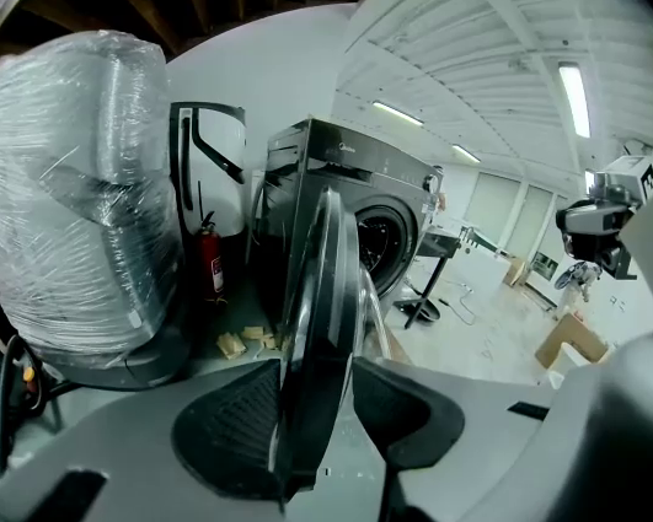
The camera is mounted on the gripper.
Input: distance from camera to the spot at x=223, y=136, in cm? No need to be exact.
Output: Maybe 86 cm.
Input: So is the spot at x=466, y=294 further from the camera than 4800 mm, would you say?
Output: No.
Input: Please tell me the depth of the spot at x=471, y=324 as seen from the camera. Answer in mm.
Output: Maybe 1716 mm.
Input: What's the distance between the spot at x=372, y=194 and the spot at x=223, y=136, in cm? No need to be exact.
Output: I get 94 cm.
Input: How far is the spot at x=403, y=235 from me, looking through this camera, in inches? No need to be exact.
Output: Depth: 27 in.
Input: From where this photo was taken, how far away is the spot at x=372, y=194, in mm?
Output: It's about 522 mm away.
